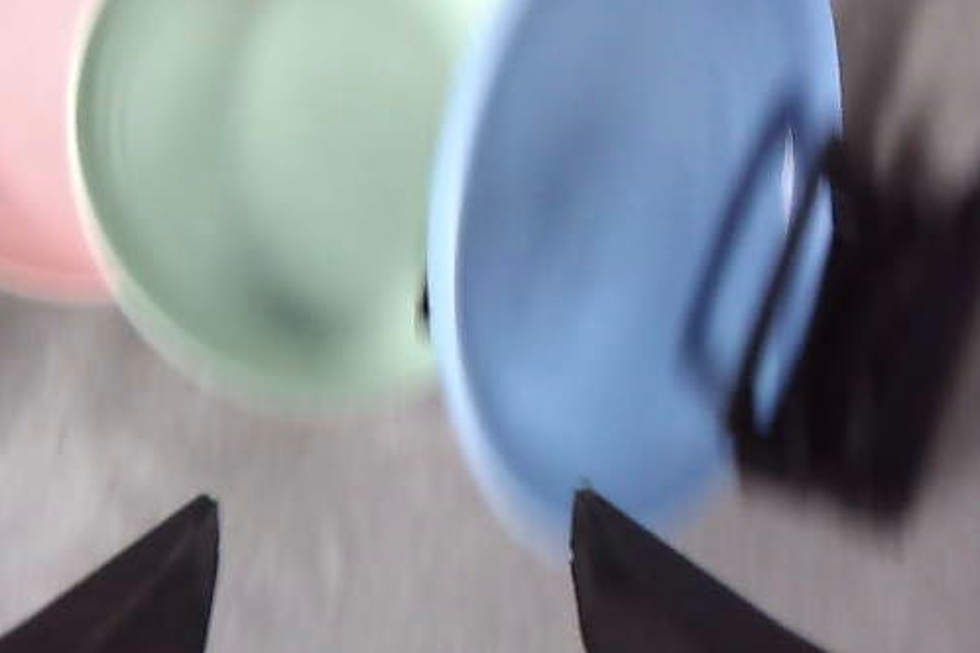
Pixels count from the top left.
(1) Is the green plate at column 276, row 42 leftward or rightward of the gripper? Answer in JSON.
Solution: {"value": "left"}
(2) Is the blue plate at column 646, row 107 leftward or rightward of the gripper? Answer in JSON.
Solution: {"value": "right"}
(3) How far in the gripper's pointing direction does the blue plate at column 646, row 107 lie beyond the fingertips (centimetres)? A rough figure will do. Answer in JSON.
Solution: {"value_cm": 16}
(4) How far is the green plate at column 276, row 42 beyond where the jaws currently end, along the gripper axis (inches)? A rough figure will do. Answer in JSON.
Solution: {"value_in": 10}
